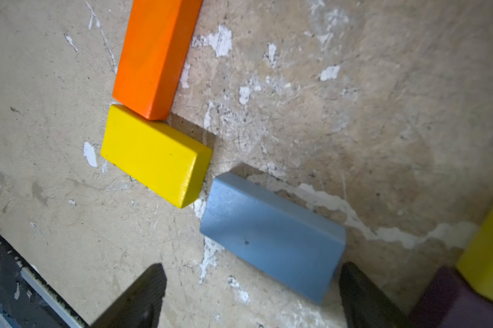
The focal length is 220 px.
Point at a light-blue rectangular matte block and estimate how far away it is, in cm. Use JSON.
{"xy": [276, 234], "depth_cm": 9.4}
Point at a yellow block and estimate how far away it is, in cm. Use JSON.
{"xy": [152, 151], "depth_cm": 11.2}
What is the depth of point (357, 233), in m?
0.096
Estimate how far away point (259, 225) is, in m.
0.096
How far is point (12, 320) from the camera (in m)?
0.213
